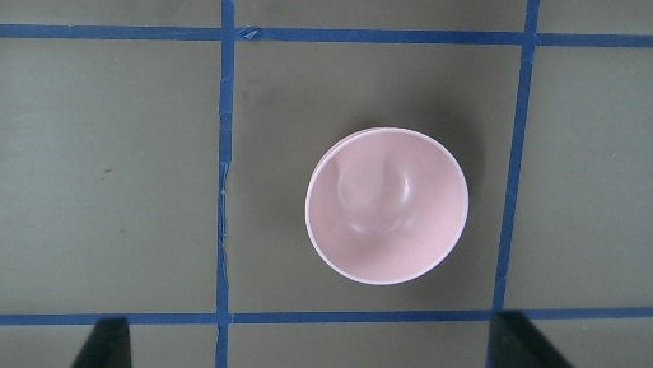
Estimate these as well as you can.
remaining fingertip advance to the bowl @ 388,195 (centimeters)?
31.6cm
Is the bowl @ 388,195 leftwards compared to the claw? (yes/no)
No
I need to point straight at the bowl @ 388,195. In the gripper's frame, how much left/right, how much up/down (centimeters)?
Right by 8.8cm, then down by 4.0cm
